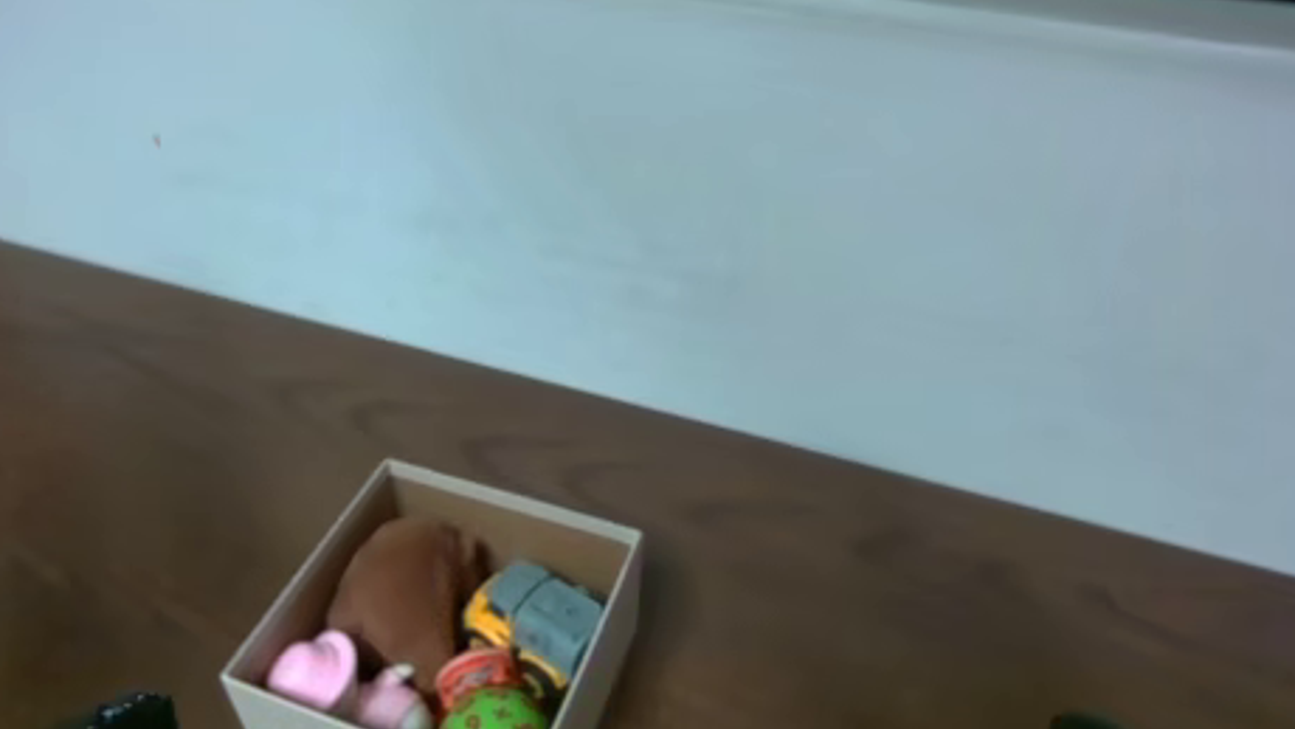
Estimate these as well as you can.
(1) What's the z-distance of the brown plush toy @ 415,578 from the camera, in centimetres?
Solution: 58.3 cm
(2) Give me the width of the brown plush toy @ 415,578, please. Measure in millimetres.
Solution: 77 mm
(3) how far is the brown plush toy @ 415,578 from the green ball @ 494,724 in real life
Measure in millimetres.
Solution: 111 mm
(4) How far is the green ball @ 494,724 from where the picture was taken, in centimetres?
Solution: 52.5 cm
